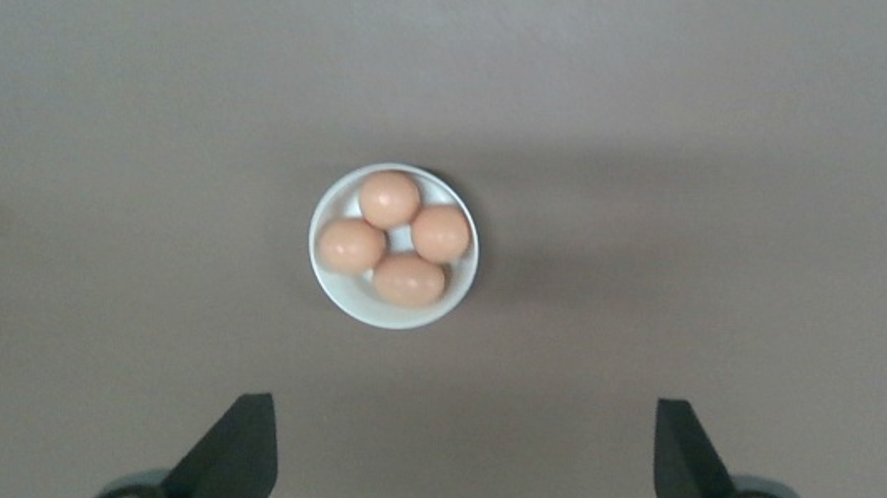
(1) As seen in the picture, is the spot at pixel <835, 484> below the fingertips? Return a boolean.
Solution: True.
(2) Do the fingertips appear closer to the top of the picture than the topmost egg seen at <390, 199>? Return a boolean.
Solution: False.
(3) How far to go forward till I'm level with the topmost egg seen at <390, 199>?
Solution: 28.4 cm.
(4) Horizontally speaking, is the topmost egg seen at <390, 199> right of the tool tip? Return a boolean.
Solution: False
